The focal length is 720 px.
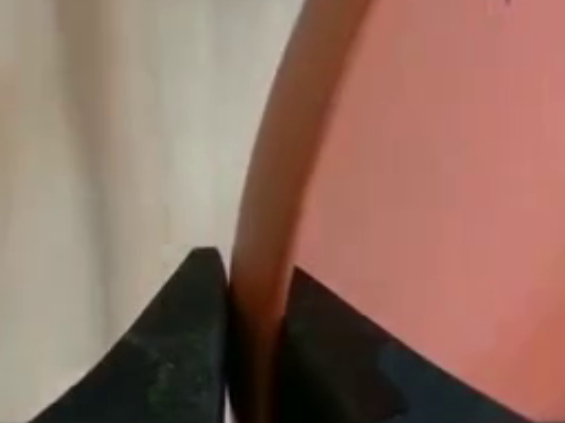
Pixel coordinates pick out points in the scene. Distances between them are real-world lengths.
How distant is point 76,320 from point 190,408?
0.302m

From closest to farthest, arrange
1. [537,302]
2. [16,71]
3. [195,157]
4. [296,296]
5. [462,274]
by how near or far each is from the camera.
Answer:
[296,296]
[462,274]
[537,302]
[16,71]
[195,157]

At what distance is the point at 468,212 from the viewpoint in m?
0.145

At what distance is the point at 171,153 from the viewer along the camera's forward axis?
14.28 inches

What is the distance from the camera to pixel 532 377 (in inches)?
6.95

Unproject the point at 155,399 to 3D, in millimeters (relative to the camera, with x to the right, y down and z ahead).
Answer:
(-11, 16, 62)

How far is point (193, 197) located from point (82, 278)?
0.073m

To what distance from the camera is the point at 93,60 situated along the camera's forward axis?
1.059ft

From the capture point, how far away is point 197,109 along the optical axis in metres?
0.368

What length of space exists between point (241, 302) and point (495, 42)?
0.071m

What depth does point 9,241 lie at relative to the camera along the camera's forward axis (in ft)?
1.032

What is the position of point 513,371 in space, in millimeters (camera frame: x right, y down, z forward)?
(50, 35, 171)

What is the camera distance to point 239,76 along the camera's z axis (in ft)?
1.251

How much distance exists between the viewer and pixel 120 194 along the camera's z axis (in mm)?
349

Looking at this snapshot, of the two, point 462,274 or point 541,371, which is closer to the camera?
point 462,274

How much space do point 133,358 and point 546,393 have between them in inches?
5.39

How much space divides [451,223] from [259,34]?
26.5 cm

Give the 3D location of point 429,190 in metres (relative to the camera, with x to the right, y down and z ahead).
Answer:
(0.026, -0.004, 0.133)

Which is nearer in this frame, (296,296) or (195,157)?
(296,296)

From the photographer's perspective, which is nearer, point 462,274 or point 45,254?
point 462,274

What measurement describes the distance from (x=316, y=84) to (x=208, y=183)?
0.301 m

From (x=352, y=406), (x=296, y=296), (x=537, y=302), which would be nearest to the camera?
(x=352, y=406)

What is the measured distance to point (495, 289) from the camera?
16.0 cm
